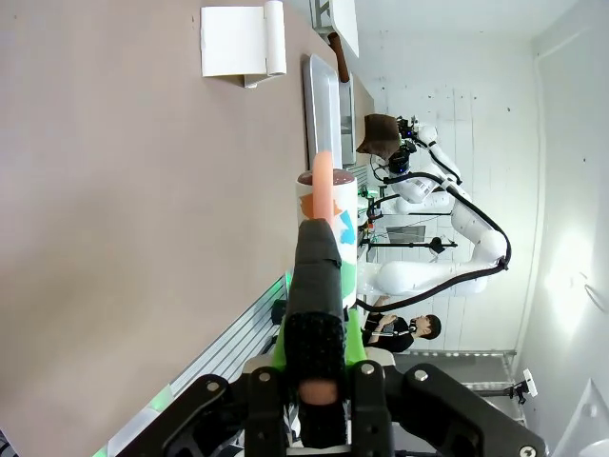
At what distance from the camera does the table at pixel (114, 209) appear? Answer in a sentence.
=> The estimated depth of the table at pixel (114, 209) from the camera is 279 mm.
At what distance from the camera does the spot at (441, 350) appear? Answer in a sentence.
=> The estimated depth of the spot at (441, 350) from the camera is 4157 mm.
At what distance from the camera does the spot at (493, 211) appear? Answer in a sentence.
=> The estimated depth of the spot at (493, 211) from the camera is 3561 mm.
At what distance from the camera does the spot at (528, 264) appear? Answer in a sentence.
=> The estimated depth of the spot at (528, 264) from the camera is 3522 mm.
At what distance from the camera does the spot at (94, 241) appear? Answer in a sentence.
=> The estimated depth of the spot at (94, 241) from the camera is 258 mm.
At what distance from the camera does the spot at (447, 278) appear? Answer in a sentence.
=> The estimated depth of the spot at (447, 278) from the camera is 1008 mm.
